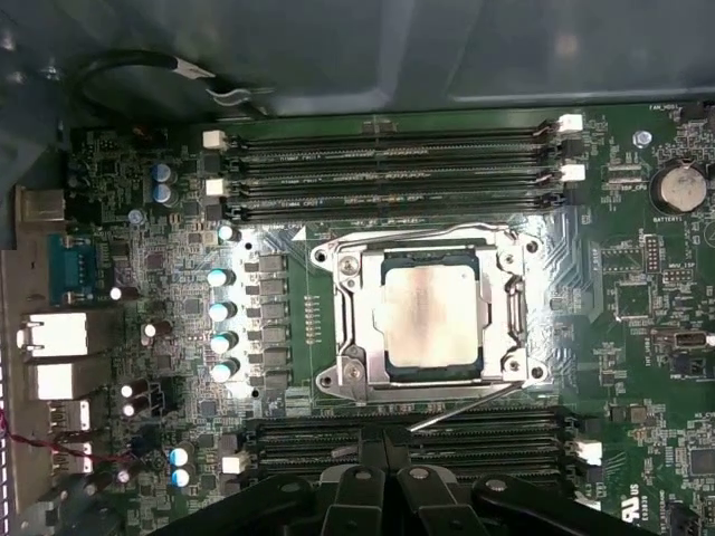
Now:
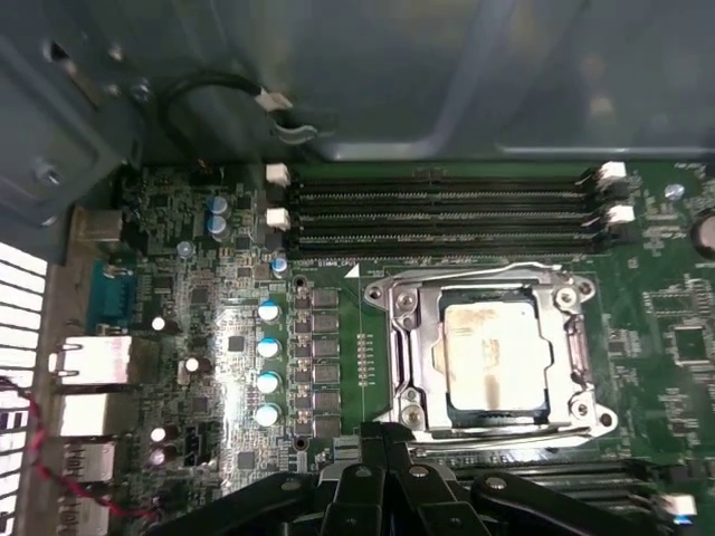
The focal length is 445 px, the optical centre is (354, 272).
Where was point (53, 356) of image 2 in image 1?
[20, 332]
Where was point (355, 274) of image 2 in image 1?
[302, 236]
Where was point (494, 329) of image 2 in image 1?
[434, 292]
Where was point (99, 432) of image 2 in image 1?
[70, 396]
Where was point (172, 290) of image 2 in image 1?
[129, 257]
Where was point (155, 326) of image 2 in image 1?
[113, 296]
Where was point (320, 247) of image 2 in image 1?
[265, 212]
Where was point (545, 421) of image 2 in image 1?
[478, 376]
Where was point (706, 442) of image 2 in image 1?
[632, 391]
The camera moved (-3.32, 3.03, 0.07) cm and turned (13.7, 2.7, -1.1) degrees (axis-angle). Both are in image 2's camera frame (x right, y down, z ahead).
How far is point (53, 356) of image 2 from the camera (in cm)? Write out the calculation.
Same point in image 1: (20, 332)
Lens distortion: small
Without the rotation = (20, 332) rotated by (-13.7, -2.7, 1.1) degrees = (-39, 443)
Parallax in x = -39 - 53 = -92 px
Pixels from centre = -39 - 354 = -393 px
Depth = (focal length × move right - pixels from centre × move ahead) / parallax = (445 × (-3.32) - (-393) × 0.07) / (-92) = (-1477.4 - (-27.51)) / (-92) = -1449.89 / (-92) = 15.8 cm
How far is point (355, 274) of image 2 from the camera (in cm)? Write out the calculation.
Same point in image 1: (302, 236)
Lens distortion: small
Without the rotation = (302, 236) rotated by (-13.7, -2.7, 1.1) degrees = (280, 342)
Parallax in x = 280 - 355 = -75 px
Pixels from centre = 280 - 354 = -74 px
Depth = (focal length × move right - pixels from centre × move ahead) / parallax = (445 × (-3.32) - (-74) × 0.07) / (-75) = (-1477.4 - (-5.18)) / (-75) = -1472.22 / (-75) = 19.6 cm
